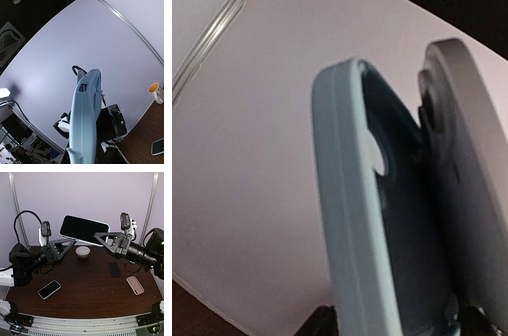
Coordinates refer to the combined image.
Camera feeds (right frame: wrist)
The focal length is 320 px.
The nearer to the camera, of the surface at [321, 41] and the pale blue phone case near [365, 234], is the pale blue phone case near [365, 234].
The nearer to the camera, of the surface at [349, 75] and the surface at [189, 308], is the surface at [349, 75].
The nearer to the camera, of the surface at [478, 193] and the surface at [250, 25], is the surface at [478, 193].
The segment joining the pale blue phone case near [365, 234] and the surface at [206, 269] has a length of 845 millimetres.
